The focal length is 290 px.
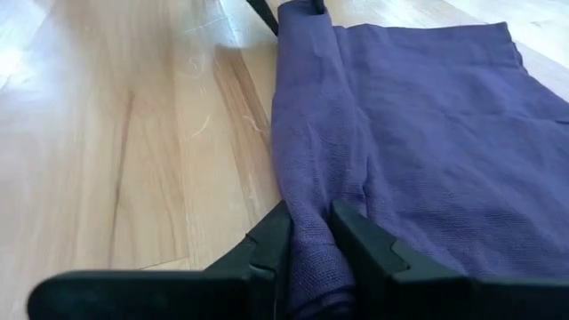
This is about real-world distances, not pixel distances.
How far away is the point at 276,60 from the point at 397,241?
14.3cm

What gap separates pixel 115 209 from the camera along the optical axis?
108mm

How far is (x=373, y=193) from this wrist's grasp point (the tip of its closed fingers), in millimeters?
27

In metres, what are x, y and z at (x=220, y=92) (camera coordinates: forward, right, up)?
(0.159, -0.036, 0.037)

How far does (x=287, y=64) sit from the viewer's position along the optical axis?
0.542 ft

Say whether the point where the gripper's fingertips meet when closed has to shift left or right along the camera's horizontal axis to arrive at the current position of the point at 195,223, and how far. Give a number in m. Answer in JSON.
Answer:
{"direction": "left", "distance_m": 0.044}

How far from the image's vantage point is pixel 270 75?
6.83 inches

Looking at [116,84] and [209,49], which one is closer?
[116,84]

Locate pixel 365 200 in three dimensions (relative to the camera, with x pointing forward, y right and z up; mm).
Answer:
(114, 32, -16)

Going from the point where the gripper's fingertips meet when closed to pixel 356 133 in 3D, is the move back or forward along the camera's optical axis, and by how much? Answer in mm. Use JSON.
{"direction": "forward", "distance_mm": 24}

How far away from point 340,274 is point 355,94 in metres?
0.108

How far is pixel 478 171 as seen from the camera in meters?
0.126

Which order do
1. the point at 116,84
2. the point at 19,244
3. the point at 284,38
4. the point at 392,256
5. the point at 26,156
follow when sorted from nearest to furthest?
the point at 392,256 < the point at 19,244 < the point at 26,156 < the point at 116,84 < the point at 284,38

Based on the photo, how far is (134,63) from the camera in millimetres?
174

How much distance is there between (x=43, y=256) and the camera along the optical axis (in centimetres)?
9.5

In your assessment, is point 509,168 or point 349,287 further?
point 509,168

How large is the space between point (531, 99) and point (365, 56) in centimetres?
9.7

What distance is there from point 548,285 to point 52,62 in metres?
0.232

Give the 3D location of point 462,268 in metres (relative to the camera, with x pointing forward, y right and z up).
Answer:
(0.098, 0.060, -0.037)

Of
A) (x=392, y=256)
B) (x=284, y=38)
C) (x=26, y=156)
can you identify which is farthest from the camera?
(x=284, y=38)

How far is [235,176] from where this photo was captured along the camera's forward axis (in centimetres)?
12.1

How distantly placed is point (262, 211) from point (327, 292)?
41mm

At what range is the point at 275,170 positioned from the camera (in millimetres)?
121

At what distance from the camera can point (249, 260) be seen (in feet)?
0.204

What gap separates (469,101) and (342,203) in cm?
11.1

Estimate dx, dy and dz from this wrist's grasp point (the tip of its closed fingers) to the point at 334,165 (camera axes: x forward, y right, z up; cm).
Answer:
(1.0, 1.0, 1.6)

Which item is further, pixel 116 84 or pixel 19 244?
pixel 116 84
